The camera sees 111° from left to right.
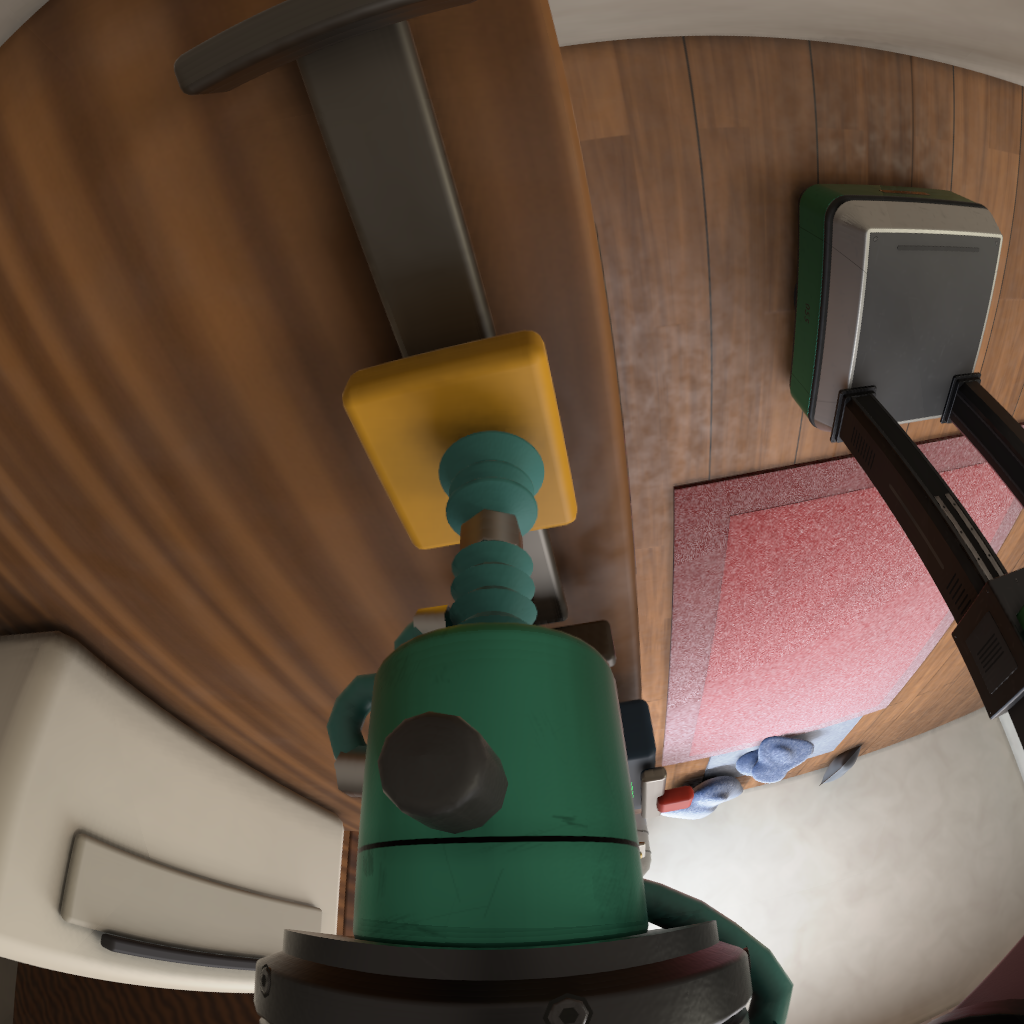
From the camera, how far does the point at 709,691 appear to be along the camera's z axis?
2.412 metres

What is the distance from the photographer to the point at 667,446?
1374 mm

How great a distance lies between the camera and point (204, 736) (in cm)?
36.4

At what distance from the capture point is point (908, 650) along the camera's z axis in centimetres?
237.1

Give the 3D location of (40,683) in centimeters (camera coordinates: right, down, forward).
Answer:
(-28.3, 10.3, 21.7)

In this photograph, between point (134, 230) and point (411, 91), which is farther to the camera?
point (134, 230)

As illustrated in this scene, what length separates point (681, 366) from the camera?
1.203 metres

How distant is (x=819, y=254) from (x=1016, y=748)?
591.0 cm

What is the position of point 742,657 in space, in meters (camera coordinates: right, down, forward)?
(1.044, 0.659, 2.186)

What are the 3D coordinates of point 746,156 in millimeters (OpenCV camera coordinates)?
(479, -727, 840)

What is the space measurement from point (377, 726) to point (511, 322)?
11.2 cm

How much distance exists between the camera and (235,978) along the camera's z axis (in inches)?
10.42

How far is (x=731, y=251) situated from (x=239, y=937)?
1344 mm

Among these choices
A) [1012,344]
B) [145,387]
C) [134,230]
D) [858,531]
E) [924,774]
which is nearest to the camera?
[134,230]

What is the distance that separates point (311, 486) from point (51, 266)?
12.3 cm

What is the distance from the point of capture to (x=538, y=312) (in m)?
0.139

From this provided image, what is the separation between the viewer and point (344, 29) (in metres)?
0.064

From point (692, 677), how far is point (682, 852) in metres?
2.859

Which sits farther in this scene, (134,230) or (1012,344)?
(1012,344)

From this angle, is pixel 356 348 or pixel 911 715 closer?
pixel 356 348

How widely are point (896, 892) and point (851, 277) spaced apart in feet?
17.023

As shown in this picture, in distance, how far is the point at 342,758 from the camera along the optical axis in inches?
3.01

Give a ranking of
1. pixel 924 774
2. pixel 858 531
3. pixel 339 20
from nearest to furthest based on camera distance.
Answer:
pixel 339 20 → pixel 858 531 → pixel 924 774
